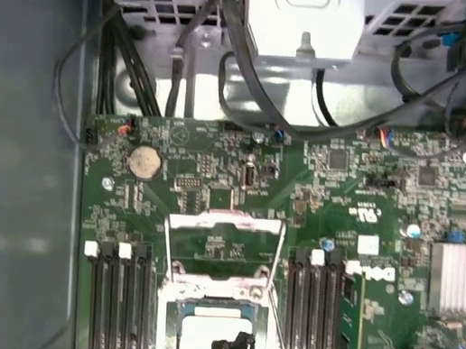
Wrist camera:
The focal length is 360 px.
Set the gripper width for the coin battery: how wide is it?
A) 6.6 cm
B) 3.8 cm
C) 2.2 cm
C
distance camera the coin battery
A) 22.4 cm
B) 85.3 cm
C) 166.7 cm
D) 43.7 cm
A
